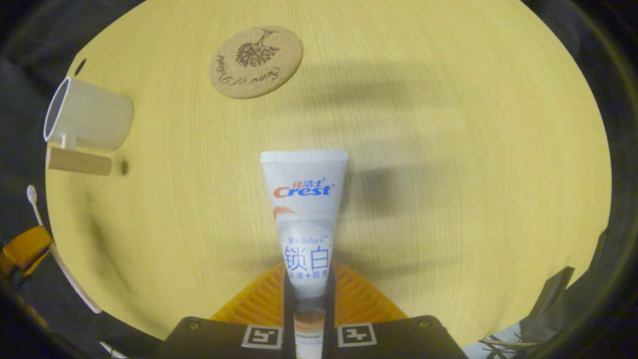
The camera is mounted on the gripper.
Compared with point (430,212), point (190,179) is farther from the lens by 32 millimetres.
Compared with point (397,224), point (157,225) is farther from the lens by 32 millimetres.
Compared with point (347,231), point (154,191) is farther from the lens by 30 millimetres.
